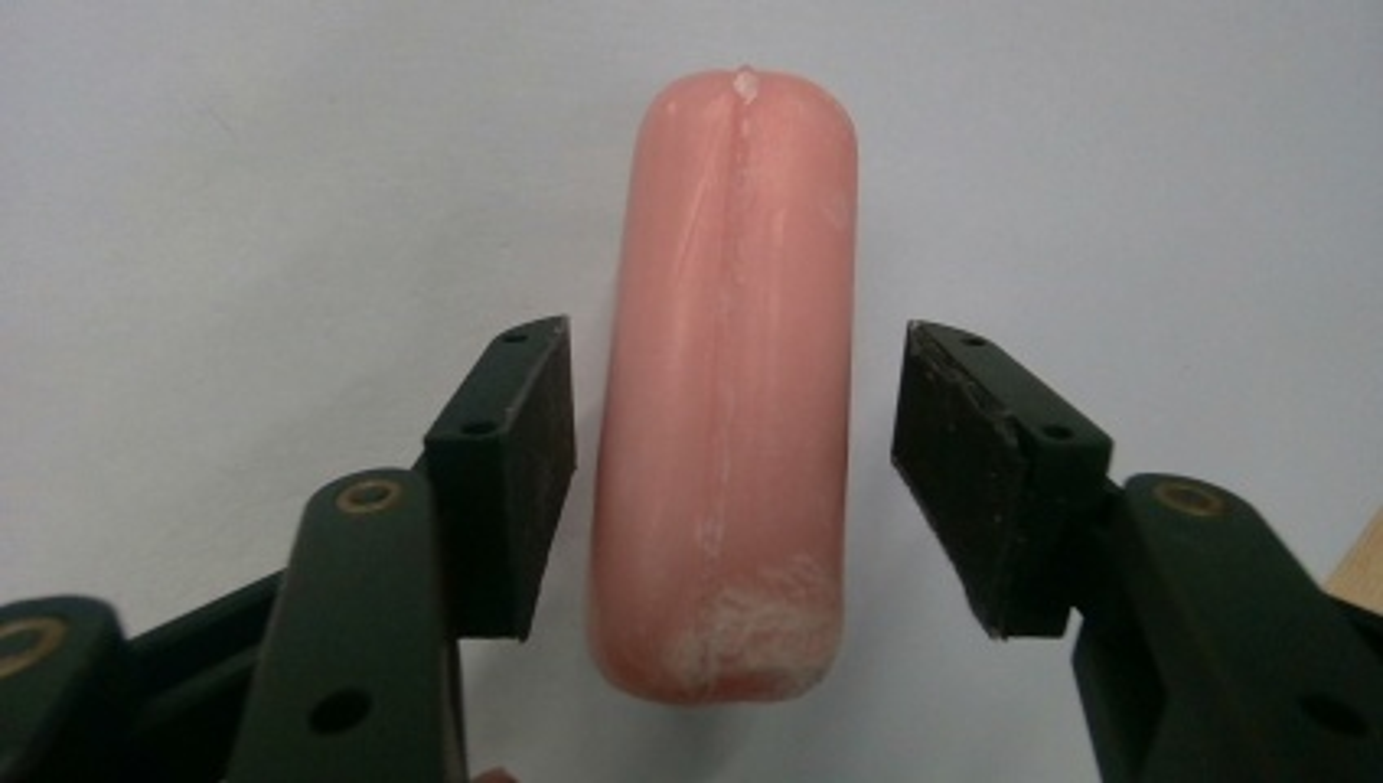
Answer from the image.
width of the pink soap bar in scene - 28 mm.
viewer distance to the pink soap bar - 80 mm.
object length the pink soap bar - 75 mm.
